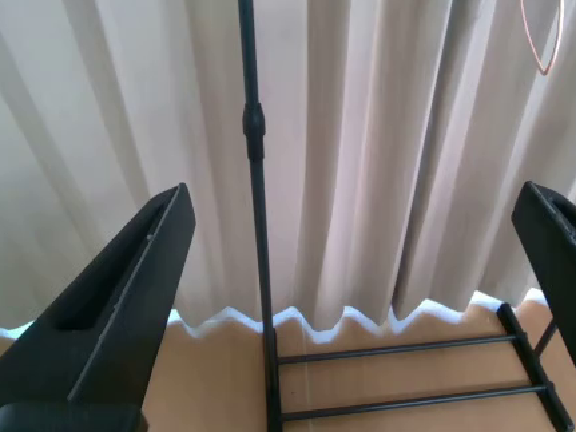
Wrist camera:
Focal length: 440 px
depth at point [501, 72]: 0.87 m
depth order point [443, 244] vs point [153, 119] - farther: point [443, 244]
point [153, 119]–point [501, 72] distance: 0.73 m
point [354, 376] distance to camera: 1.25 m
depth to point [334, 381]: 1.24 m
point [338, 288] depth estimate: 1.28 m
